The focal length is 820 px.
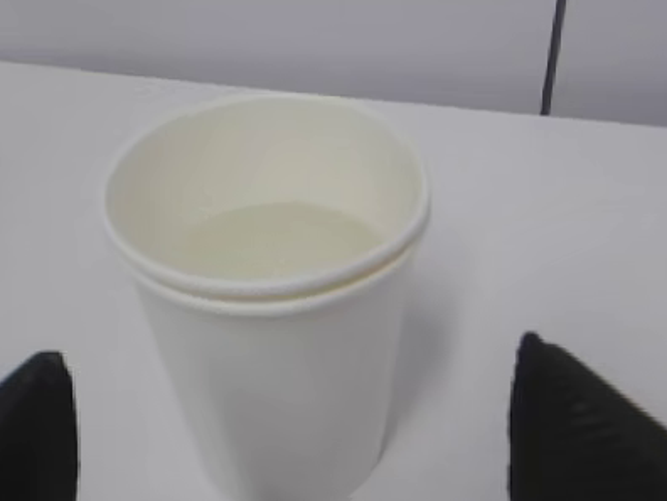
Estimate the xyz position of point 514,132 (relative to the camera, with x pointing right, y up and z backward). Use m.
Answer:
(0.078, 0.051, -0.359)

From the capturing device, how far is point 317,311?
0.164 m

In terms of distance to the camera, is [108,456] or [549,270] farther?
[549,270]

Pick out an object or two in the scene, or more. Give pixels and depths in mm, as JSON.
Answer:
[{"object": "paper cup", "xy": [266, 292], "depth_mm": 158}]

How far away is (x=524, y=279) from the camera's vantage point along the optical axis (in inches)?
11.31

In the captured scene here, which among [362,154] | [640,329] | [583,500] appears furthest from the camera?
[640,329]

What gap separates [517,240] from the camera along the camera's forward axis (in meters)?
0.303

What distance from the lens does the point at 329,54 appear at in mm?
394

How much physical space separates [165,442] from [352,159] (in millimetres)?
99

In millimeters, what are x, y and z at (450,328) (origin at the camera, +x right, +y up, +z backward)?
(38, -25, -270)

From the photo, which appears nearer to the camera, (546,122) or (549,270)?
(549,270)

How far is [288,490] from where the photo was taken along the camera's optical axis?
0.213m

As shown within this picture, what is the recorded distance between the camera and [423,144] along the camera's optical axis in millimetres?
354

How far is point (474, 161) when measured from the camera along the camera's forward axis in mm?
343

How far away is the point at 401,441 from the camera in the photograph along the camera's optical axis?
0.237m

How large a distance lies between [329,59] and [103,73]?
0.414 ft

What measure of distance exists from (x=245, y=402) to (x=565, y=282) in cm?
14.2

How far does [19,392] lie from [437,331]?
18.3cm
